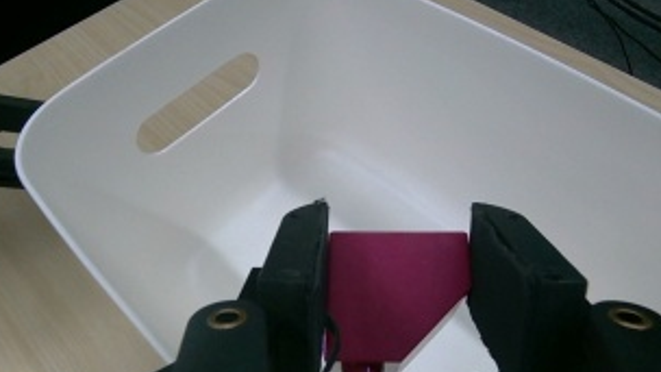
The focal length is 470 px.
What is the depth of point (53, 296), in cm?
31.0
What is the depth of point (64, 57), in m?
0.438
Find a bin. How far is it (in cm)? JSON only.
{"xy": [657, 153], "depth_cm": 18.8}
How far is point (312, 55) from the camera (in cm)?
28.7
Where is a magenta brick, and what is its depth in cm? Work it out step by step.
Pixel: (392, 296)
Edge pixels: (398, 233), (398, 368)
Span in the image = 368 - 233 = 135 px
True span ≈ 3.0 cm
Distance from the camera = focal length * true span / span in the image = 470 * 3.0 / 135 = 10.4 cm
